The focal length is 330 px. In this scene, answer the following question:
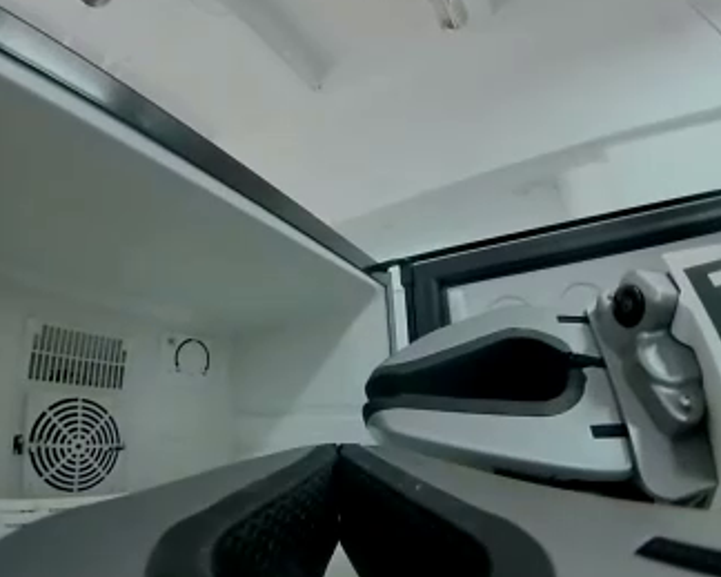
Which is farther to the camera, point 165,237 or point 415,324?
point 415,324

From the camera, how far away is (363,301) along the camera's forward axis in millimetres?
331

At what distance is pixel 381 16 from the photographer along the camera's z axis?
234.3 centimetres

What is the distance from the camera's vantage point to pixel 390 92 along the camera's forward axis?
2605 millimetres

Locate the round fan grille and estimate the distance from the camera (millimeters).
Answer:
(74, 444), 224 millimeters

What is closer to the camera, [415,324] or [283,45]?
[415,324]

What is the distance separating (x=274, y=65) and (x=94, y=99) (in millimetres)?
3290

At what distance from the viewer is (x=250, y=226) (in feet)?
0.67

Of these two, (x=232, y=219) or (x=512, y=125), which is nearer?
(x=232, y=219)

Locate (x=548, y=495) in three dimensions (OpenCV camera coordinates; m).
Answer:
(0.044, 0.047, 0.065)

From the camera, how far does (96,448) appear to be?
0.789 feet

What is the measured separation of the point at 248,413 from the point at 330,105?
10.198 feet

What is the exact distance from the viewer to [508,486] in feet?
0.24

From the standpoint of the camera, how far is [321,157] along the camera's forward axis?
9.362 ft

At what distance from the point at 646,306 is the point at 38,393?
0.41 metres

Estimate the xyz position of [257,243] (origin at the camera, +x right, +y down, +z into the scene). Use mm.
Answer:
(-72, -31, 226)

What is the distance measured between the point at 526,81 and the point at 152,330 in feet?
8.96

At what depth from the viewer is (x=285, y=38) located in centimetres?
246.0
